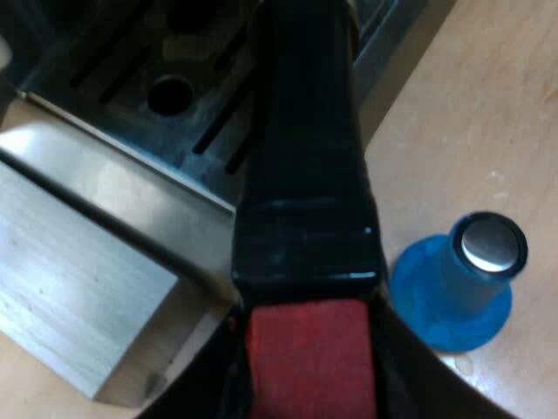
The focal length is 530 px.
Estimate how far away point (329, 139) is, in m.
0.10
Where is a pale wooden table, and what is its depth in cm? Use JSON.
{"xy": [472, 105], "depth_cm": 27.3}
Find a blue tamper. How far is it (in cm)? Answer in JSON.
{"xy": [463, 278], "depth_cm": 17.8}
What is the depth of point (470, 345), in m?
0.22
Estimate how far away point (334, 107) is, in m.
0.11
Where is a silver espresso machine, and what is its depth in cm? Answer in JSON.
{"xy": [166, 131], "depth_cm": 21.1}
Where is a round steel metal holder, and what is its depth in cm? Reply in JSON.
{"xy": [490, 243], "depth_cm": 17.3}
